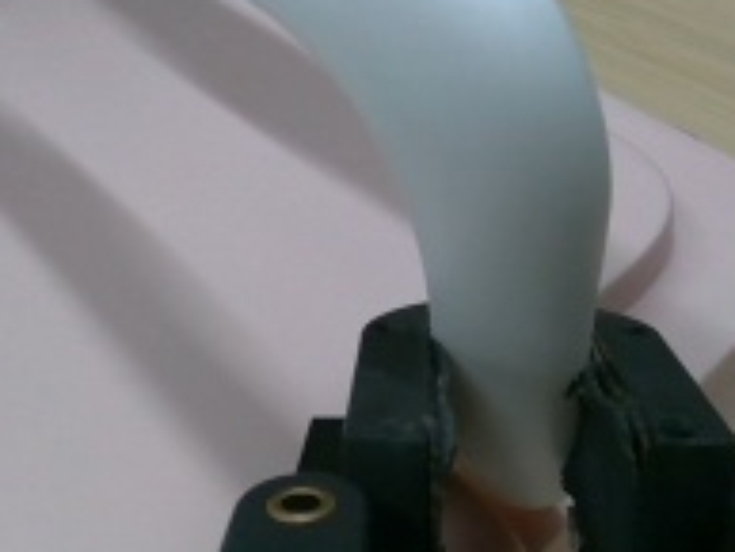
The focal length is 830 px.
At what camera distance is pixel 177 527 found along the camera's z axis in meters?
0.100

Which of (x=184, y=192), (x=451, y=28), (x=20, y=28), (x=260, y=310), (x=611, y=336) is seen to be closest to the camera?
(x=451, y=28)

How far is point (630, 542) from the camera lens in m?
0.072

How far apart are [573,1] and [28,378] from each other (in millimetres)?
386

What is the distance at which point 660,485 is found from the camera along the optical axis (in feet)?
0.230

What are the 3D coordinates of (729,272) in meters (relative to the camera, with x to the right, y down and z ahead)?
(0.066, -0.001, 0.147)

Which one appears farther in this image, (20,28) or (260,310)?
(20,28)

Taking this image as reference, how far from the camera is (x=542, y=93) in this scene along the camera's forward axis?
7.4 centimetres

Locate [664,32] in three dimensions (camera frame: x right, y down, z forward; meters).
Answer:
(0.151, -0.123, 0.415)

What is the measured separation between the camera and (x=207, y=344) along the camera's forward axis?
133 millimetres

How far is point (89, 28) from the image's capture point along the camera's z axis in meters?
0.213

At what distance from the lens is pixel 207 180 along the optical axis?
0.564 ft

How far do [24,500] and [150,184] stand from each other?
8.1 centimetres

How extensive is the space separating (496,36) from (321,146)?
10.0 cm

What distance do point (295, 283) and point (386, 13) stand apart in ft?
0.238

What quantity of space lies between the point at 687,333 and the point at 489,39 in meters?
0.082

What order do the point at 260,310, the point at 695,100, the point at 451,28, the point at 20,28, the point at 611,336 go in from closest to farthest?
the point at 451,28 < the point at 611,336 < the point at 260,310 < the point at 20,28 < the point at 695,100

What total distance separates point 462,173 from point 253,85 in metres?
0.119

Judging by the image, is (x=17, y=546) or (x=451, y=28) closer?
(x=451, y=28)

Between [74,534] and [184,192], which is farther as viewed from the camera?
[184,192]

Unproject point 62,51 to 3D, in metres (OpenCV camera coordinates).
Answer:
(-0.073, -0.054, 0.208)

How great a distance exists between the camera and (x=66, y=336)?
14.2 cm

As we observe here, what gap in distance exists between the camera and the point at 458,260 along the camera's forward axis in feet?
0.275
